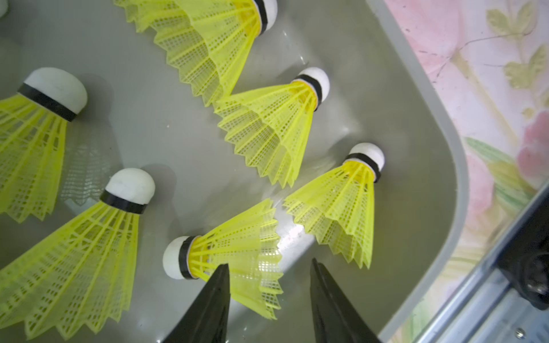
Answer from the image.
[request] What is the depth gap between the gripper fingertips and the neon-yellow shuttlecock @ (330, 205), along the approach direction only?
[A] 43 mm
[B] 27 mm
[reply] B
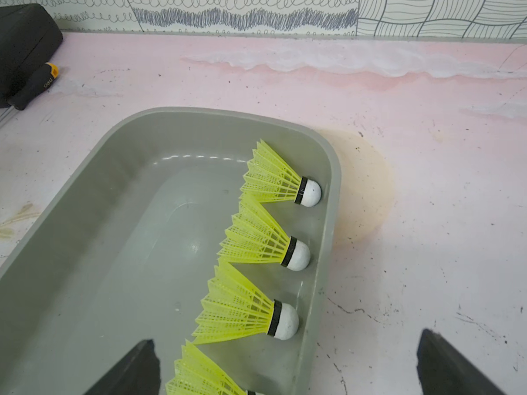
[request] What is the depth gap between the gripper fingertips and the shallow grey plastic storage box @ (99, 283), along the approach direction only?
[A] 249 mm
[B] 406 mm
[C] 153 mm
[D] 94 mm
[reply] C
